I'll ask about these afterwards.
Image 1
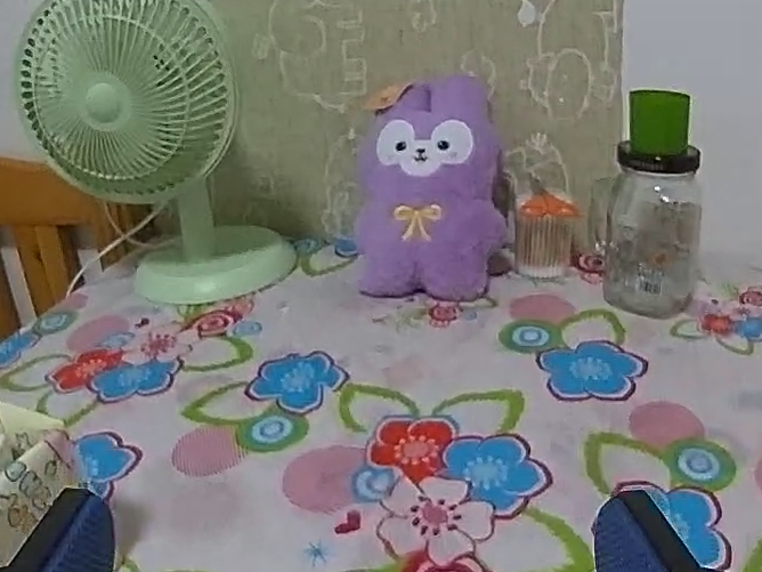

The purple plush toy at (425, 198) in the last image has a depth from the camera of 0.62 metres.
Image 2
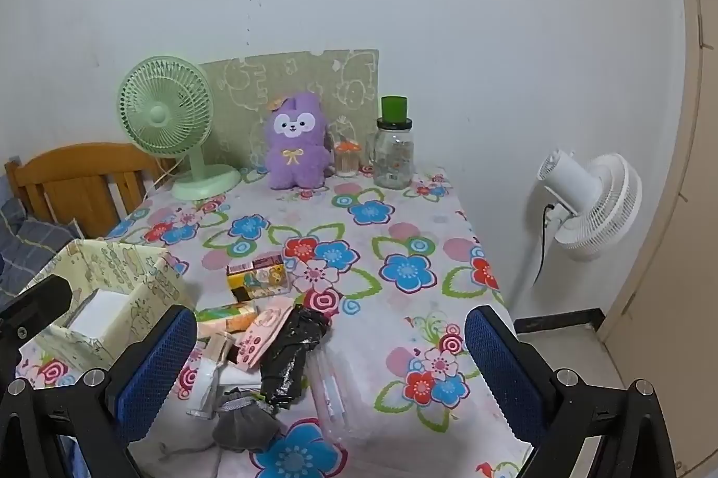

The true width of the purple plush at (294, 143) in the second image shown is 0.13 metres.
